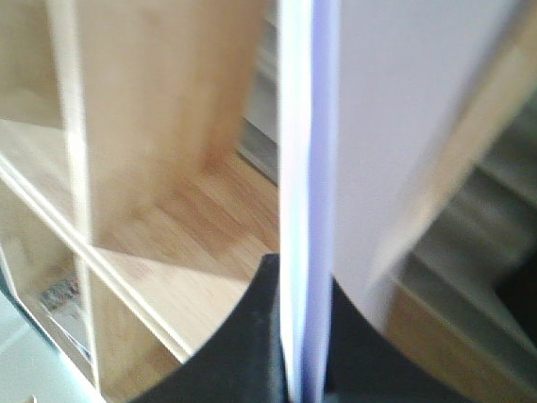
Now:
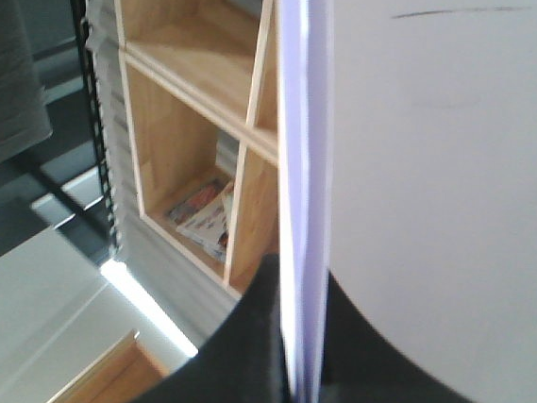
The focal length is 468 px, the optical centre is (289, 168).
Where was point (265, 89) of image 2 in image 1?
[100, 203]
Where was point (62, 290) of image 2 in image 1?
out of view
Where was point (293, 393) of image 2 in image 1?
moved
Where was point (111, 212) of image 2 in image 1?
hidden
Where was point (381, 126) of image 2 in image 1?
out of view
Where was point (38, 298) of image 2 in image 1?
out of view
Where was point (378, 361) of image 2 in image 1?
on the gripper
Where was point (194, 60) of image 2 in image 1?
[43, 143]
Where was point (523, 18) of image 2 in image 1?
out of view
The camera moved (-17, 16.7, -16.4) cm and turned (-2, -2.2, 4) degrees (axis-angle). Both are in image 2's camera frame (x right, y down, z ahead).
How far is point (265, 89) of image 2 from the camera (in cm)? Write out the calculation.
In image 1: (100, 203)
Lens distortion: small
Corrected for the turn = (100, 203) rotated by (2, 2.2, -4) degrees = (123, 198)
Shift in x = 123 - 265 = -142 px
Pixels from centre = 123 - 289 = -166 px
Depth = (focal length * move right - pixels from centre * move ahead) / shift = (468 * (-17) - (-166) * (-16.4)) / (-142) = (-7956 - 2722.4) / (-142) = -10678.4 / (-142) = 75.2 cm
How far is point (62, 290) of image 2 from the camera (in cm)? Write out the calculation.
In image 1: out of view, so can't triangulate
Depth ~ 246.4 cm
